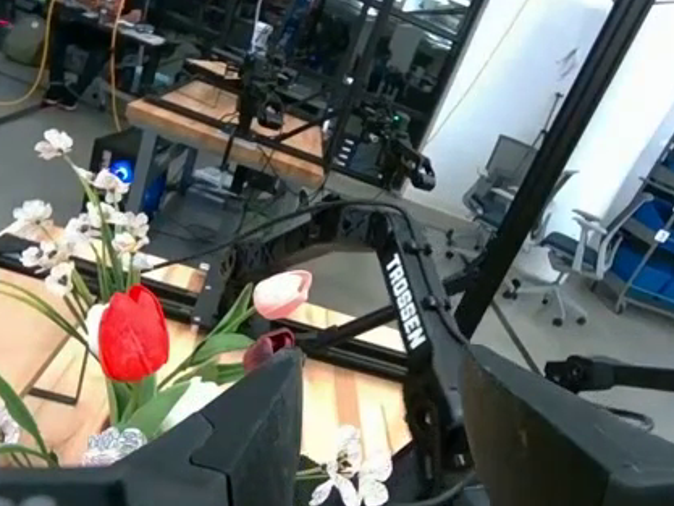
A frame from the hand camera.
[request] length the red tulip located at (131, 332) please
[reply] 48 mm
